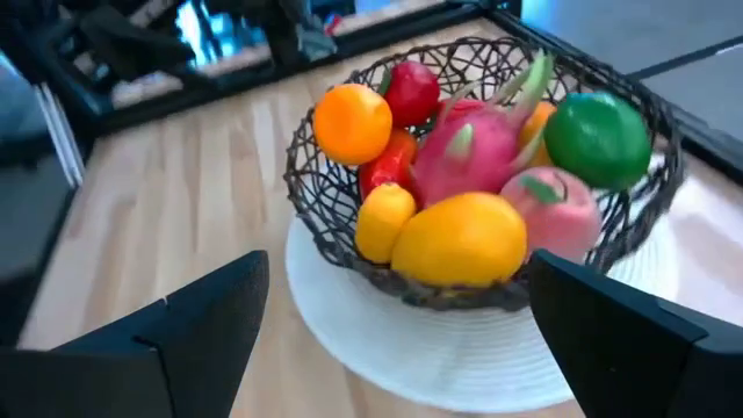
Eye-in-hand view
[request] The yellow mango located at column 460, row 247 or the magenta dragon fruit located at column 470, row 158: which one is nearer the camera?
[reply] yellow mango
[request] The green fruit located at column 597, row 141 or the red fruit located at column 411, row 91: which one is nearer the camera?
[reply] green fruit
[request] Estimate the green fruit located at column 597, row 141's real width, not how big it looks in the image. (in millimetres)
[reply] 77
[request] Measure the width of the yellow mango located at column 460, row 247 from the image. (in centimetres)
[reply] 6.2
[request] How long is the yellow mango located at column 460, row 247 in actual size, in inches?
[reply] 3.6
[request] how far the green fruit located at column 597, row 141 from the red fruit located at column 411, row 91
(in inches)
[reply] 6.5
